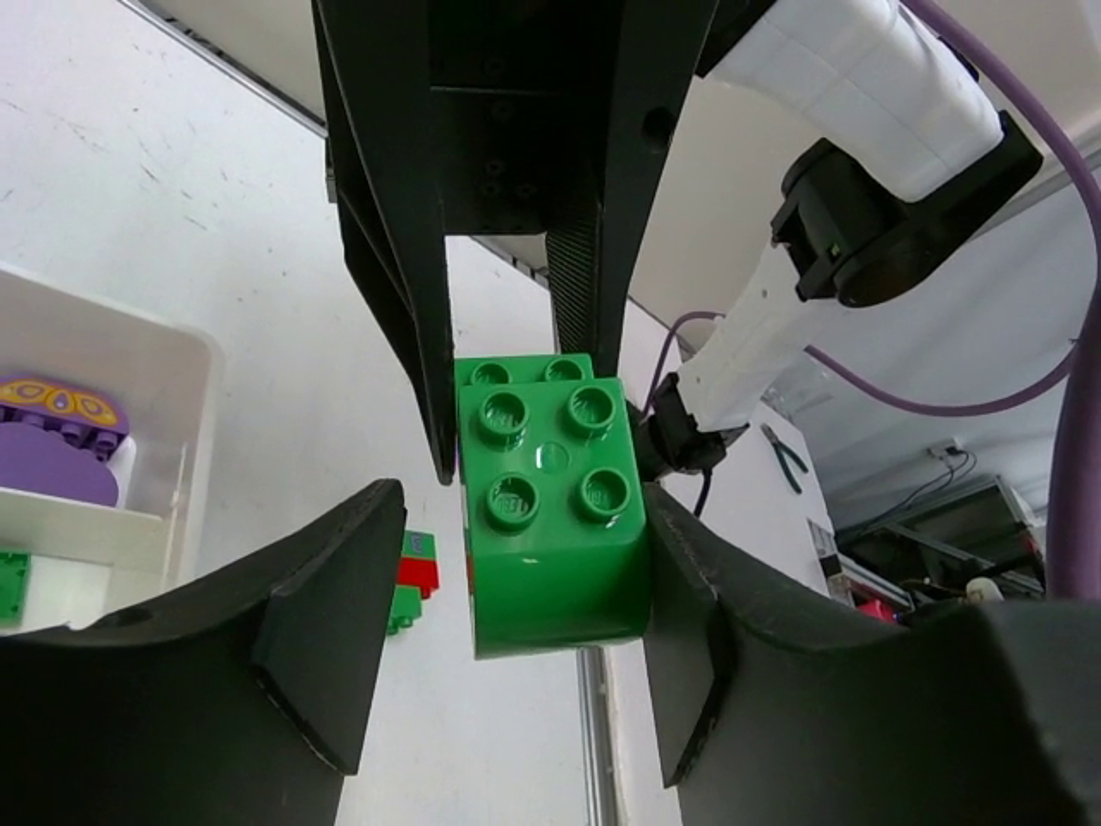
**Advising a photographer using on-camera flash on two matching objects: which risks being underexposed, the small green brick at (410, 618) or the lego at (556, 515)?**
the small green brick

**For the lego at (556, 515) and the small green brick at (410, 618) to be equally far from the camera by moving only the small green brick at (410, 618), should the small green brick at (410, 618) go toward the camera or away from the camera?**
toward the camera

